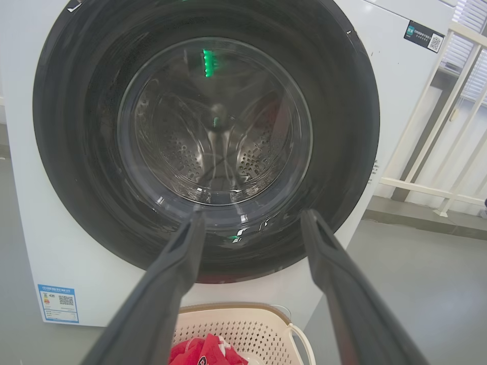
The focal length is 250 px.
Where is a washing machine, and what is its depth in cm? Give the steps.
Location: (222, 107)
Edges: (12, 163), (385, 163)
Size in pixels = 385 - 12 = 373 px
Physical size ≈ 58.8 cm
Depth = focal length × physical size / size in pixels = 250 × 58.8 / 373 = 39.4 cm
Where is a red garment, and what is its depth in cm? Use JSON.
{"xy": [197, 351], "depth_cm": 42.8}
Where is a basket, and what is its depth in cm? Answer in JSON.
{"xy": [251, 325], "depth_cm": 52.6}
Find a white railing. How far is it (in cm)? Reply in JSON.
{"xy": [470, 193], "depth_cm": 154.7}
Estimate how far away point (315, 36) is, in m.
0.31
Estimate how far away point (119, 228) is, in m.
0.38
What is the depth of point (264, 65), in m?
0.34
